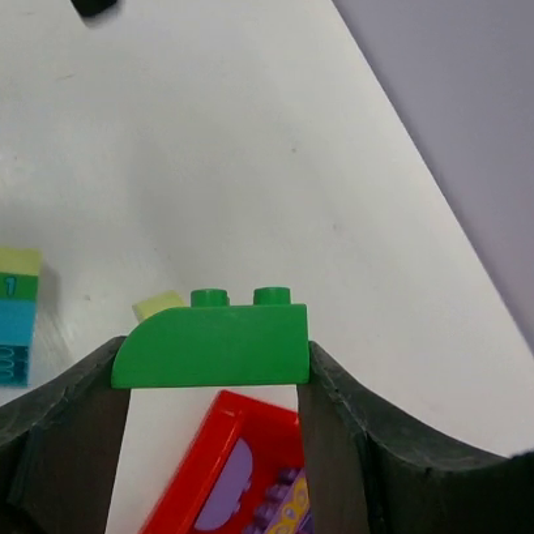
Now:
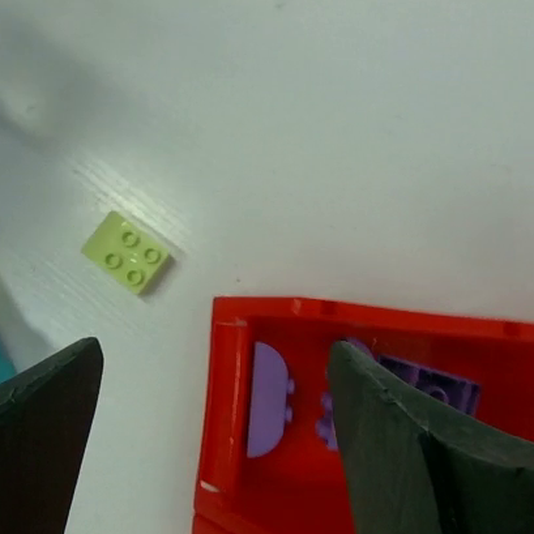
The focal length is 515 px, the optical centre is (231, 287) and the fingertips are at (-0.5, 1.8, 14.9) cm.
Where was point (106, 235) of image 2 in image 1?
[158, 303]
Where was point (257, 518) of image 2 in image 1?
out of view
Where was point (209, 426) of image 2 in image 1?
[176, 487]
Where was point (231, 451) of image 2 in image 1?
[189, 514]
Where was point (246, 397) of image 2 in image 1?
[216, 476]
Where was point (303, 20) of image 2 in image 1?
[348, 244]
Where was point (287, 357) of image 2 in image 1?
[255, 460]
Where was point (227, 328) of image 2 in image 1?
[226, 415]
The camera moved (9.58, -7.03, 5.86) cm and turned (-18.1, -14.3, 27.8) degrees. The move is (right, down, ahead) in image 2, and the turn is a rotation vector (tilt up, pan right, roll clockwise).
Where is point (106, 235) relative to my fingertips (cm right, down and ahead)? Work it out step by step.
Same point in image 1: (158, 303)
Lens distortion: small
Corrected for the turn = (158, 303) rotated by (18.1, 14.3, -27.8) degrees = (259, 145)
Shift in x = 259 - 106 = 153 px
Pixels from centre = 259 - 231 = 28 px
Depth = (focal length * move right - pixels from centre * move ahead) / shift = (515 * 9.58 - 28 * 5.86) / 153 = (4933.7 - 164.08) / 153 = 4769.62 / 153 = 31.2 cm
Right of the camera = (x - centre x) * depth / focal length = (106 - 231) * 31.2 / 515 = -7.6 cm
Down from the camera = (y - centre y) * depth / focal length = (235 - 287) * 31.2 / 515 = -3.2 cm
Offset = (right, down, depth) - fingertips = (-7.6, -3.2, 31.2) - (-0.5, 1.8, 14.9) = (-7.1, -5.0, 16.3) cm
If I closed now, would that point be between the fingertips? no
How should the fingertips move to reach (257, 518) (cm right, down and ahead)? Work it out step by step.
Same point in image 1: out of view, so can't triangulate
Estimated depth: about 25.5 cm
Right of the camera: about 1.3 cm
Down from the camera: about 11.6 cm
Offset = (right, down, depth) - fingertips = (1.3, 11.6, 25.5) - (-0.5, 1.8, 14.9) = (1.8, 9.8, 10.6) cm
If I closed now, would that point be between the fingertips? no
